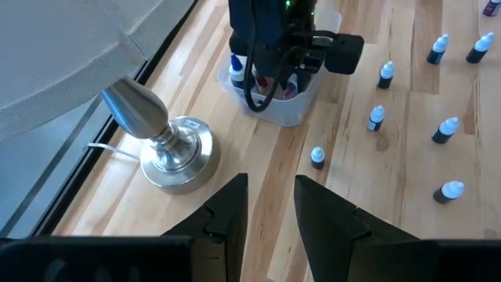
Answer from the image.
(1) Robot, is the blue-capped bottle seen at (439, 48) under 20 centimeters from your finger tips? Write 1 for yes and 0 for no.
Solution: 0
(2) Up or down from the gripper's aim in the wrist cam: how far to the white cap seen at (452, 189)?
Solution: Down: 9.3 centimeters
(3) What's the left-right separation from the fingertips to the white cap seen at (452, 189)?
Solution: Right: 22.2 centimeters
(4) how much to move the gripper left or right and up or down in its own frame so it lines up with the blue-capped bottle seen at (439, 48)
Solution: Right: 28.4 centimeters; up: 6.2 centimeters
